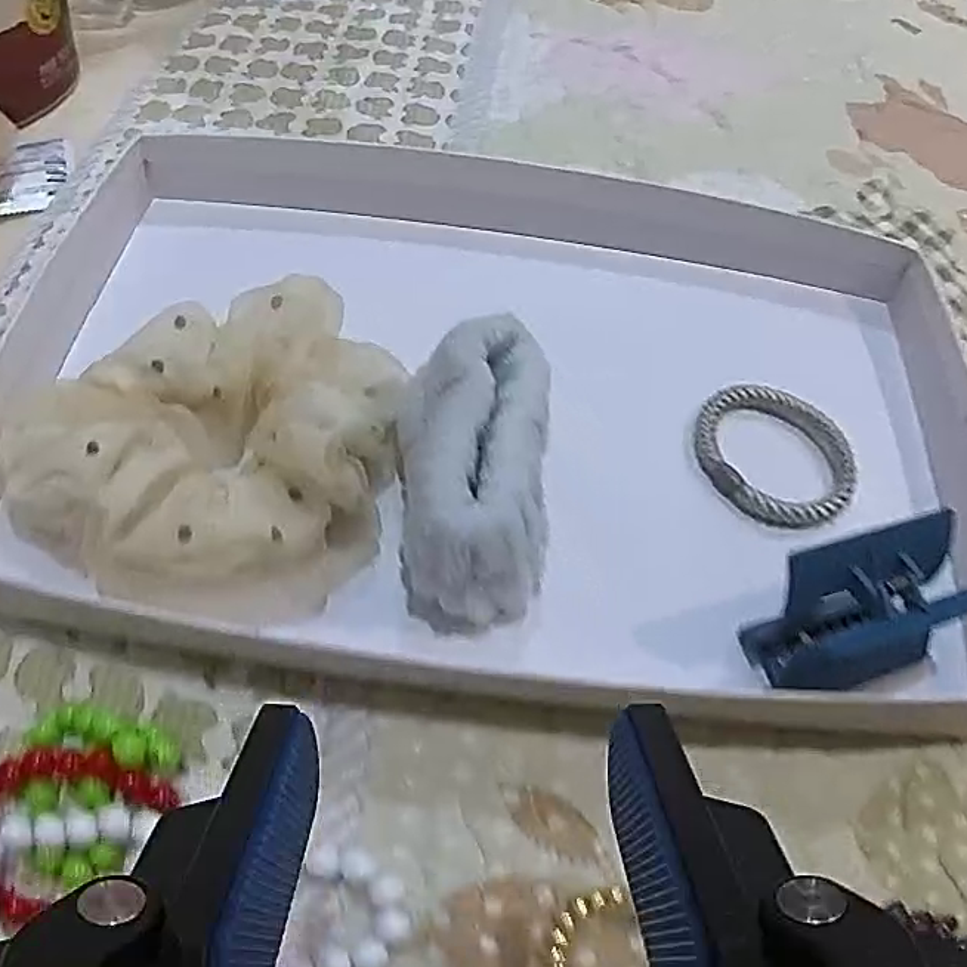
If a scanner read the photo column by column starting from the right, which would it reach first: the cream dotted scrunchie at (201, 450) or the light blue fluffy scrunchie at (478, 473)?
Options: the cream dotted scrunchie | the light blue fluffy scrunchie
the light blue fluffy scrunchie

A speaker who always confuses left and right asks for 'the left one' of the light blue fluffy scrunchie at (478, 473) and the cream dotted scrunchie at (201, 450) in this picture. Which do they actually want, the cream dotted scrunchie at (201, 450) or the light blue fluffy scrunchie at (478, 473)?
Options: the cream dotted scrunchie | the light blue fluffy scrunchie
the light blue fluffy scrunchie

